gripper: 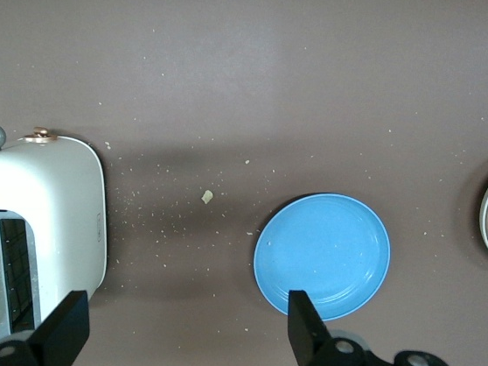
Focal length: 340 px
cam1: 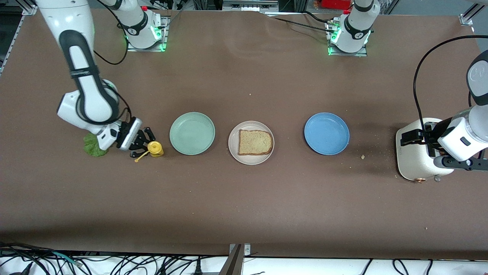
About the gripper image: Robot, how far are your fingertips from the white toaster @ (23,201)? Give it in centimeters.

22.5 cm

